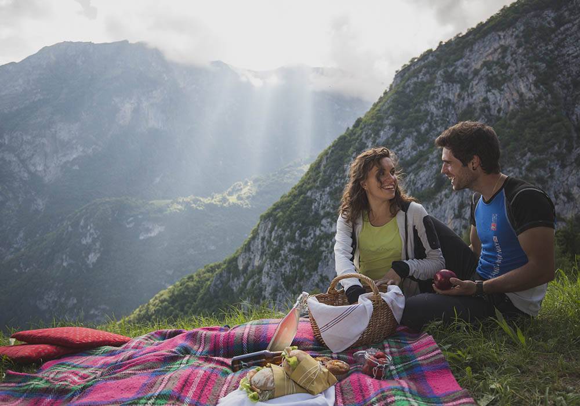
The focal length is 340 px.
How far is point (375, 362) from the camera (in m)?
2.57
